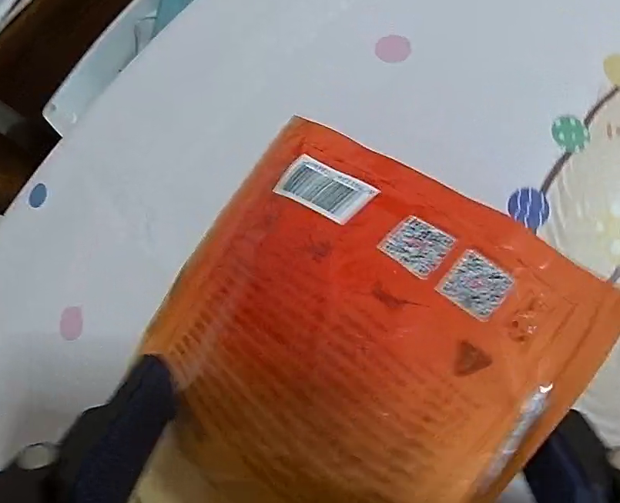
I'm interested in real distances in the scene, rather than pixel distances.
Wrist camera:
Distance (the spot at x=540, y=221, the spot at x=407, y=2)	9.3cm.
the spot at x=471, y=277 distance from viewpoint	9.9cm.
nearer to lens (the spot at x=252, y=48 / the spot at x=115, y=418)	The spot at x=115, y=418.
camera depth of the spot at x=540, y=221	12.6cm.
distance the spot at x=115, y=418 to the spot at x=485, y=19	16.3cm.
